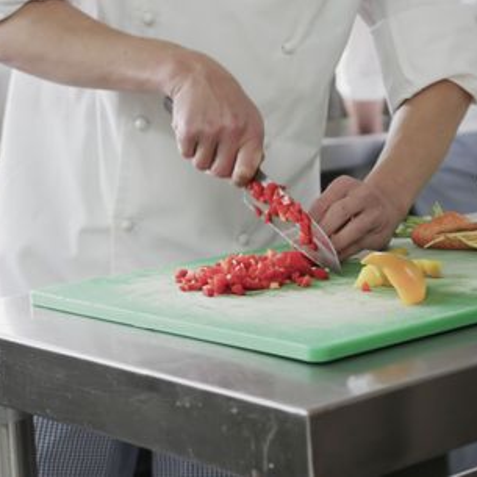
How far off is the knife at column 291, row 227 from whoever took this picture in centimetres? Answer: 315 centimetres.
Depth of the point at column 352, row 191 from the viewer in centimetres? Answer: 326 centimetres.
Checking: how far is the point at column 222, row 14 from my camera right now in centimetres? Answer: 359 centimetres.
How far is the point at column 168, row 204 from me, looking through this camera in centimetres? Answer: 359 centimetres.
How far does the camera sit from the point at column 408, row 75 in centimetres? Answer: 367 centimetres.
